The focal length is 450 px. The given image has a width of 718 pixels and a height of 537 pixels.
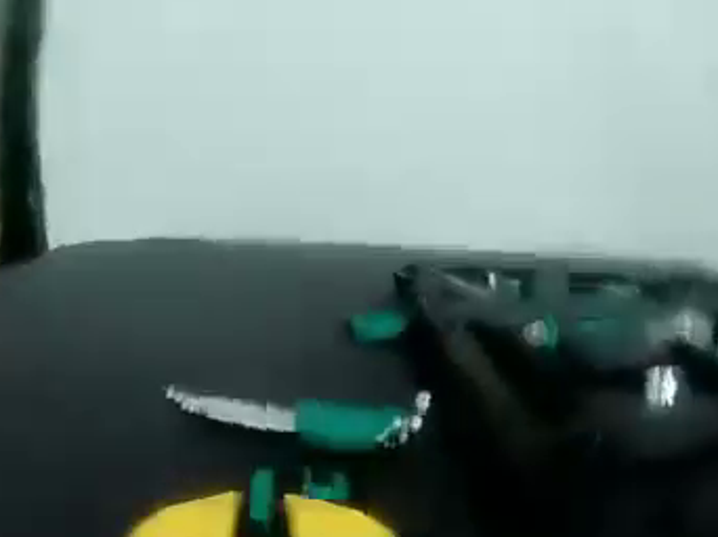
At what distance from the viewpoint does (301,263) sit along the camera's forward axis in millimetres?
523

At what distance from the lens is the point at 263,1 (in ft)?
1.729

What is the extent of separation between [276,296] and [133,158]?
346mm

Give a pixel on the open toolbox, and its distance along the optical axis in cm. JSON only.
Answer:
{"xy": [603, 361], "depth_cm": 24.1}

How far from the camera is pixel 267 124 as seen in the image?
1.893ft

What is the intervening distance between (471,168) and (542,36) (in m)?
0.248

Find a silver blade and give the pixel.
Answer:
(250, 414)

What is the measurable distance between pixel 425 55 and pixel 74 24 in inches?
20.38

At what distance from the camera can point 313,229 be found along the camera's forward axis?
24.63 inches

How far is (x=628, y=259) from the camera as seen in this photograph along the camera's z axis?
68.2cm

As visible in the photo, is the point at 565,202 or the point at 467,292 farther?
the point at 565,202

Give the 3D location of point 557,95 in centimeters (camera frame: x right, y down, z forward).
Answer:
(31.4, -26.3, 60.0)

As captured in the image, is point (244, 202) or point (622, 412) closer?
point (622, 412)

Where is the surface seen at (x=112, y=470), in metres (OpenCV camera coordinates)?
(-0.105, 0.089, 0.159)

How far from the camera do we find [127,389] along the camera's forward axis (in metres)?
0.223

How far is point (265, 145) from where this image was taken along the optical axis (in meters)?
0.584

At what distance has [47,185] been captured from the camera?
55.5cm

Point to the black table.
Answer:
(15, 403)

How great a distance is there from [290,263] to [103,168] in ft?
1.061

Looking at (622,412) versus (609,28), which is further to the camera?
(609,28)
